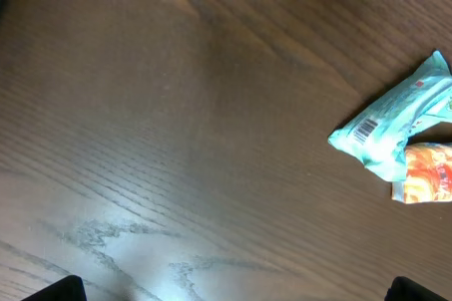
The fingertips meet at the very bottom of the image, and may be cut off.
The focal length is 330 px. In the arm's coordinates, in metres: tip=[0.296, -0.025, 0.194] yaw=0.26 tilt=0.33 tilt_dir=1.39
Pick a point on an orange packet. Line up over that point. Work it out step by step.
Orange packet: pixel (444, 175)
Spot straight below the gripper: (201, 182)
Offset right in the image ≈ 0.217 m
Offset up in the image ≈ 0.010 m
Image right, in the arm's axes = (cos(yaw), sin(yaw)) = (cos(0.26), sin(0.26)) = (0.966, 0.257)
Image up, in the arm's axes = (-sin(yaw), cos(yaw)) = (-0.257, 0.966)
Move = offset right * image right + offset up * image up = 0.217 * (0.966, 0.257) + 0.010 * (-0.257, 0.966) = (0.207, 0.065) m
Target = tip + move = (0.296, -0.025) + (0.207, 0.065) = (0.503, 0.040) m
Length of the move = sqrt(0.207^2 + 0.065^2) = 0.217 m
Lined up before the move (within 0.02 m)? 0.217 >= 0.02, so no
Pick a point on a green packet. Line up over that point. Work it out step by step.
Green packet: pixel (430, 100)
Spot straight below the gripper: (201, 182)
Offset right in the image ≈ 0.183 m
Offset up in the image ≈ 0.074 m
Image right, in the arm's axes = (cos(yaw), sin(yaw)) = (cos(0.26), sin(0.26)) = (0.966, 0.257)
Image up, in the arm's axes = (-sin(yaw), cos(yaw)) = (-0.257, 0.966)
Move = offset right * image right + offset up * image up = 0.183 * (0.966, 0.257) + 0.074 * (-0.257, 0.966) = (0.158, 0.119) m
Target = tip + move = (0.296, -0.025) + (0.158, 0.119) = (0.454, 0.094) m
Length of the move = sqrt(0.158^2 + 0.119^2) = 0.198 m
Lined up before the move (within 0.02 m)? 0.198 >= 0.02, so no
